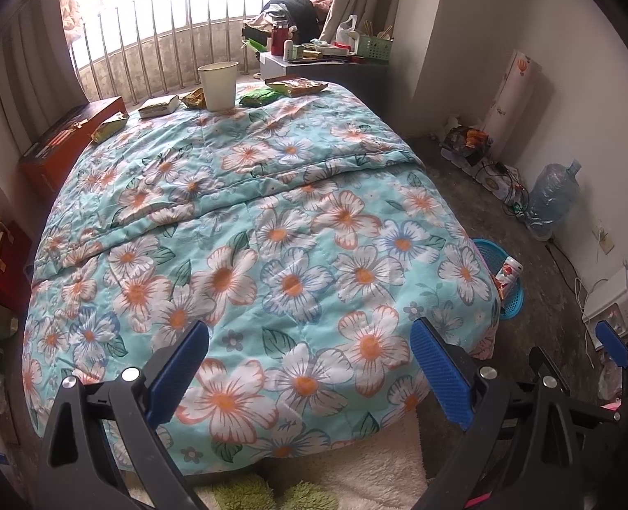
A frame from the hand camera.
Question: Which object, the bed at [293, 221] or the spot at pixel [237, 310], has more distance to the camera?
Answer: bed at [293, 221]

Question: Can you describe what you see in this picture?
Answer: A bed with a light blue floral cover fills a small room, with snack packets and a white bin at its far edge, a cluttered cabinet near a barred window, and your gripper jaws in the foreground.

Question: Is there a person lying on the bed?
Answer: No, nobody is there.

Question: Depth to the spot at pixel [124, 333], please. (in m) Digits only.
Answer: 0.177

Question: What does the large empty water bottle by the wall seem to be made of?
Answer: Clear plastic.

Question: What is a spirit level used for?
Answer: It shows whether a surface is perfectly horizontal or vertical.

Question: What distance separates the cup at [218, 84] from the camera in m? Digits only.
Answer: 0.334

